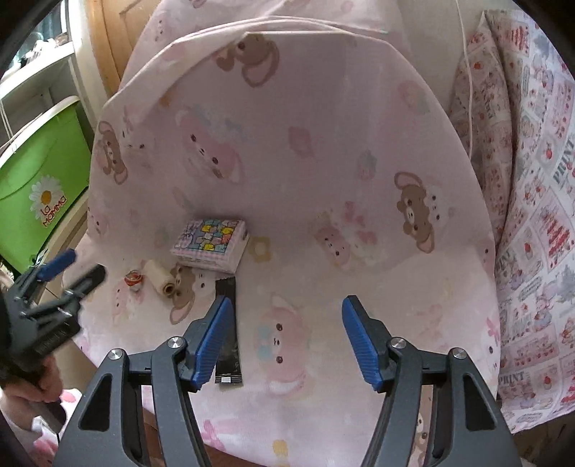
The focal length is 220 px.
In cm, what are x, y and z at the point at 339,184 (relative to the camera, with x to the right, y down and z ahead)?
(4.8, -5.3, 19.4)

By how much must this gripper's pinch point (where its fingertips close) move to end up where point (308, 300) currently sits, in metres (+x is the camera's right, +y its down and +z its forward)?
(0.018, 0.015, 0.060)

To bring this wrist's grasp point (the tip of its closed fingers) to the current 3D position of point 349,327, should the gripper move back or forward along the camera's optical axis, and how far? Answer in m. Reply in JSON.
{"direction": "back", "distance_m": 0.030}

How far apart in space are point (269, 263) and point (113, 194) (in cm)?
26.1

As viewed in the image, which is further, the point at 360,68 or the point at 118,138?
the point at 118,138

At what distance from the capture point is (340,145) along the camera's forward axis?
0.166 m

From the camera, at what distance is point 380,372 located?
6.4 centimetres

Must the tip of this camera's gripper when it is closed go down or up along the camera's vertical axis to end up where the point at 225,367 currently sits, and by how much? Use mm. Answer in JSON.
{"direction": "down", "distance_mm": 67}

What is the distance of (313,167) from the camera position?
0.597 ft

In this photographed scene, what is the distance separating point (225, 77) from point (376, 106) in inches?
4.68

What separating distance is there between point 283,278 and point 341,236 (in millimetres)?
75

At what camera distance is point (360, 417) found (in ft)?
0.386

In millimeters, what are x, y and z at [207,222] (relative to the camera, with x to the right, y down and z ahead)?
(-87, -21, 231)

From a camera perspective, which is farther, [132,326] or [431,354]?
[132,326]

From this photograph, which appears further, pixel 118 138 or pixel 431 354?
pixel 118 138

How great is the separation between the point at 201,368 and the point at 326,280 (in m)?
0.150

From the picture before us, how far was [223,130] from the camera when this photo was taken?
16.1 cm

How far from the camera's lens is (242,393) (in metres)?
0.142

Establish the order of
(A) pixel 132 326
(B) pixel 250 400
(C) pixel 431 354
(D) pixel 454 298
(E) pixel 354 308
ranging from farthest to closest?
(A) pixel 132 326 → (D) pixel 454 298 → (B) pixel 250 400 → (E) pixel 354 308 → (C) pixel 431 354

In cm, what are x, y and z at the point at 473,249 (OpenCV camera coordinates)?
(21.8, 0.8, 19.0)

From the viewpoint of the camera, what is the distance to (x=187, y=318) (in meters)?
0.190

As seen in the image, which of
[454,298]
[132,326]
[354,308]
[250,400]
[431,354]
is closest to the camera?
[431,354]

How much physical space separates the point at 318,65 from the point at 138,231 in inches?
11.97

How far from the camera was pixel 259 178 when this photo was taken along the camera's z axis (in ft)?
0.641

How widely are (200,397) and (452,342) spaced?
0.221 m

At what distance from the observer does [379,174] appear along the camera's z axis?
18.8cm

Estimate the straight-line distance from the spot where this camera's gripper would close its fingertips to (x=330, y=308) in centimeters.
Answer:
6.7
